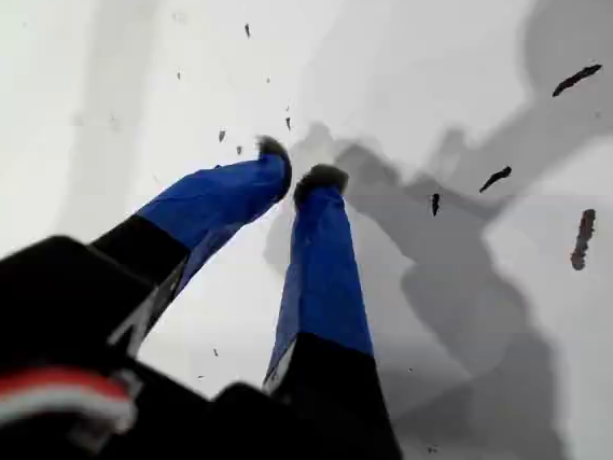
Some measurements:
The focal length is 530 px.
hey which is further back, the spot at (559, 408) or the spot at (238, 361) the spot at (238, 361)
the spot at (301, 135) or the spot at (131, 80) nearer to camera the spot at (301, 135)
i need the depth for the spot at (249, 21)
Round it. 0.18 metres
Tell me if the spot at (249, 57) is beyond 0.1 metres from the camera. yes
